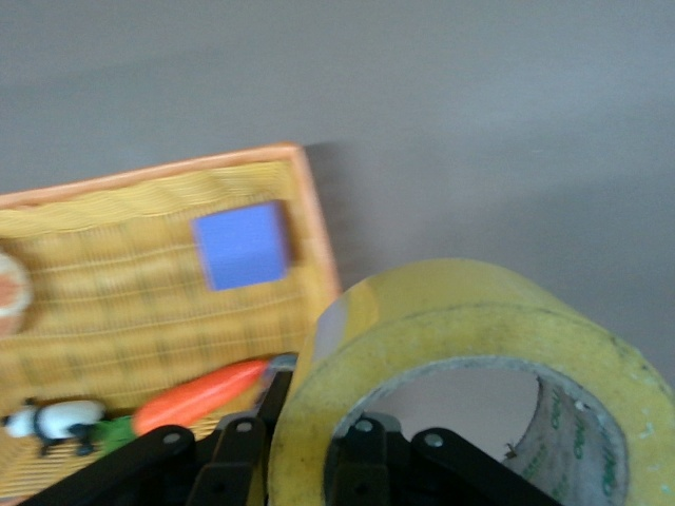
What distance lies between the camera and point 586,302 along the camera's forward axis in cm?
40.1

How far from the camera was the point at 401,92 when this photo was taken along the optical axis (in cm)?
36.2

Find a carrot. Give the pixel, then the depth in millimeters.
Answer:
(201, 395), 393 millimeters

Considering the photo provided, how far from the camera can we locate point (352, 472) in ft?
0.303

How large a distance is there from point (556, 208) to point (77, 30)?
18.09 inches

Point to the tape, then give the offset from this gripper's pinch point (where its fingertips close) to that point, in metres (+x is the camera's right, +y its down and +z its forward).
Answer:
(465,337), offset (0.040, -0.043, -0.067)

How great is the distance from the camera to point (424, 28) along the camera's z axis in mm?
351

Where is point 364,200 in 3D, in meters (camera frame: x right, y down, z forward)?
(0.022, -0.053, 0.382)

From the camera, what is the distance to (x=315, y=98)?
14.31 inches

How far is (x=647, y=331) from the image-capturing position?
407mm

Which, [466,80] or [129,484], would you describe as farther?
[466,80]

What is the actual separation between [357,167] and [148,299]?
241mm

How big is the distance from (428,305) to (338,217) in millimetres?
290

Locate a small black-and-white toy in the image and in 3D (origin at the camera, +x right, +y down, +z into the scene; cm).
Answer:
[52,419], at (-28.3, 15.9, 39.7)

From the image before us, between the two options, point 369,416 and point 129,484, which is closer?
point 129,484

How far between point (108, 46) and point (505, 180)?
376mm

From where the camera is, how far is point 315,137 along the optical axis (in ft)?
1.215

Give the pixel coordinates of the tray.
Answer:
[157, 175]

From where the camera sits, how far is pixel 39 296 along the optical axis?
401 mm

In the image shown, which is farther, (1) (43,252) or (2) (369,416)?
(1) (43,252)

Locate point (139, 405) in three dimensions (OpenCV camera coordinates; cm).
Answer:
(-21.1, 15.5, 42.6)
